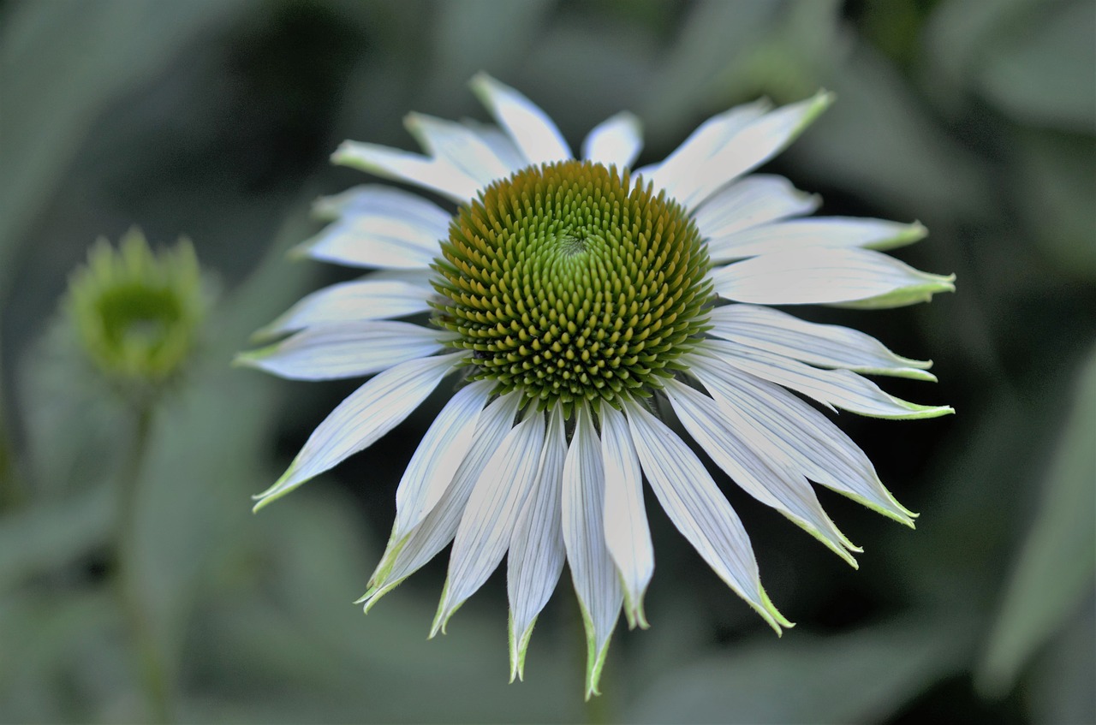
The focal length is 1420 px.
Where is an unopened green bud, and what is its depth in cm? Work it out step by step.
Pixel: (137, 309)
Endpoints: (136, 229), (138, 388)
Apparent size = √((138 - 136)² + (388 - 229)²) = 159 px
True size ≈ 2.6 cm
Depth = focal length · true size / apparent size = 1420 · 2.6 / 159 = 23.2 cm
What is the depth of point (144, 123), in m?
0.331
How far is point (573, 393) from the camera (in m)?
0.169
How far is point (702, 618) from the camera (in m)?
0.261
